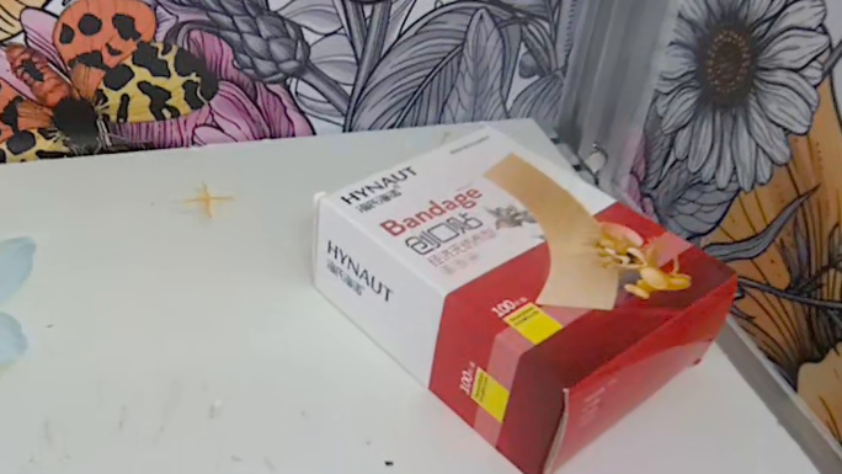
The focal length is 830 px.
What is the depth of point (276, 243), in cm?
39.2
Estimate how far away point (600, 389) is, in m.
0.276
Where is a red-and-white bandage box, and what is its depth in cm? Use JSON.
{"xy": [525, 291], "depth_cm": 30.2}
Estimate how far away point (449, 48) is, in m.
0.493
